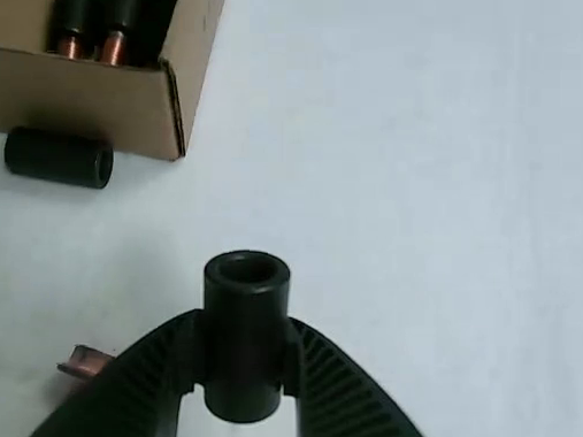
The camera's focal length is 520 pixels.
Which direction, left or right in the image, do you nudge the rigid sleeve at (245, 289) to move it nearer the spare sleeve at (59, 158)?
left
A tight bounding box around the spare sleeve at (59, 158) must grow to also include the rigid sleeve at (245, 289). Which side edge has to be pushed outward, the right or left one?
right
